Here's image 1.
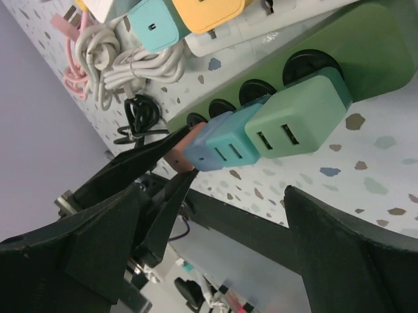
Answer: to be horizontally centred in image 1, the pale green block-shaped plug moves left.
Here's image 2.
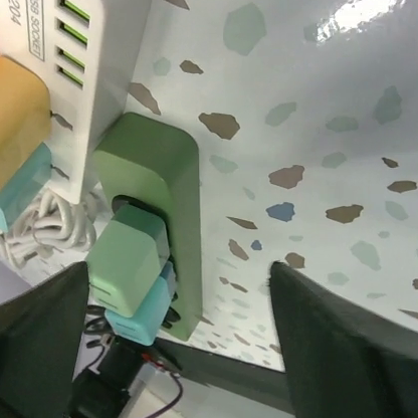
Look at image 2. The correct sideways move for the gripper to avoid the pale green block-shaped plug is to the right.
